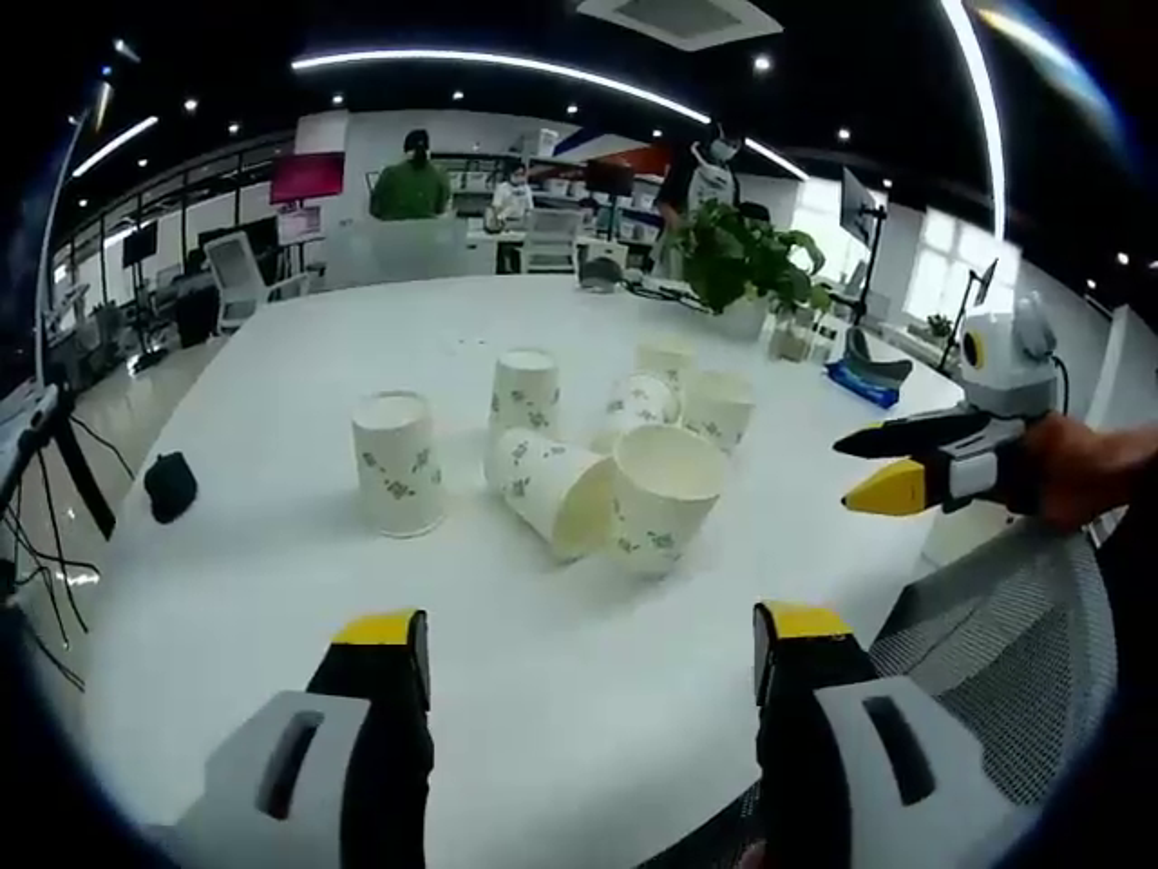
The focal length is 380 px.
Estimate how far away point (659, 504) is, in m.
0.203
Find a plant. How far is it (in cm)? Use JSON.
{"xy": [737, 254], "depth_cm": 66.3}
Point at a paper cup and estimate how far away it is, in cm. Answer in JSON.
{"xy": [670, 471], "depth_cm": 24.5}
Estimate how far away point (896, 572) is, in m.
0.249
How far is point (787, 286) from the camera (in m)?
0.690
